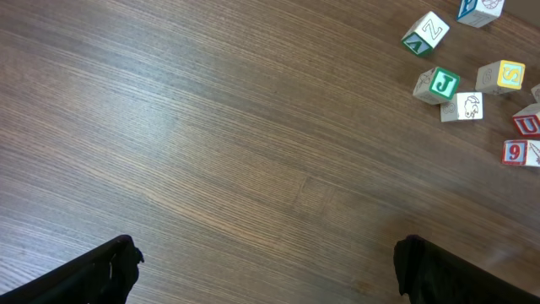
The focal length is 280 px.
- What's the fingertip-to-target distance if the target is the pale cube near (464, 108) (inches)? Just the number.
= 12.5
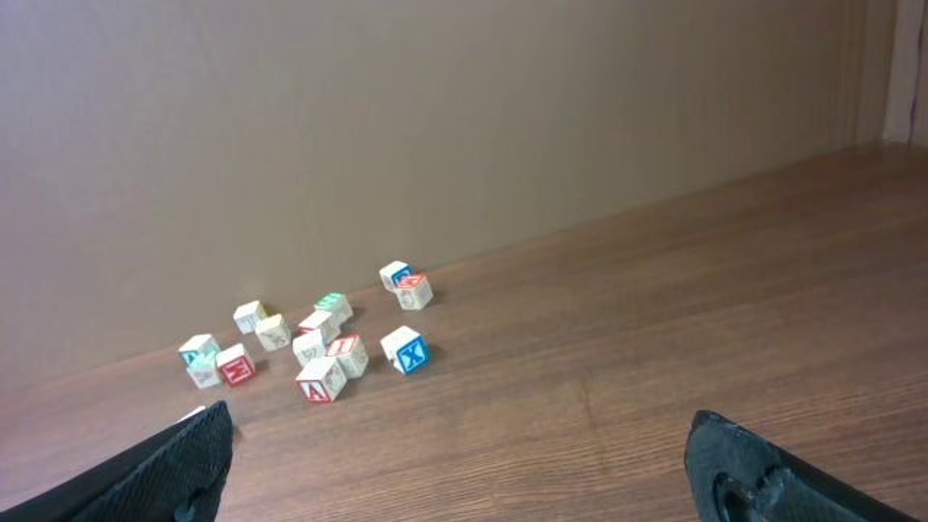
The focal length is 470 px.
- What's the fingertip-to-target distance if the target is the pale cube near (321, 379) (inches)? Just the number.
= 14.2
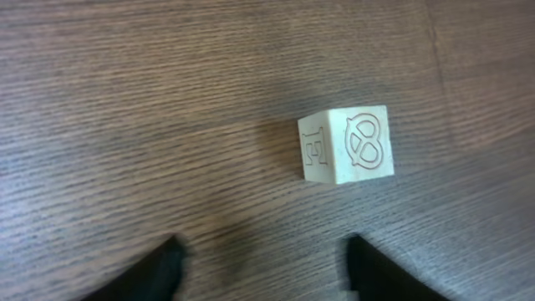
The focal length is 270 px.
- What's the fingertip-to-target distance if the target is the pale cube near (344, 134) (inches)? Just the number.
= 2.1
